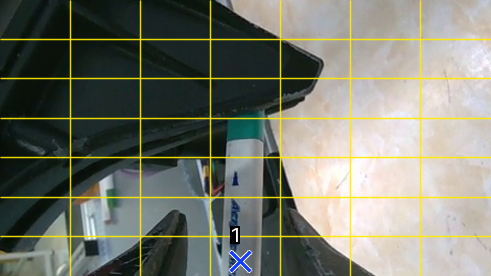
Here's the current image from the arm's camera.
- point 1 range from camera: 13 cm
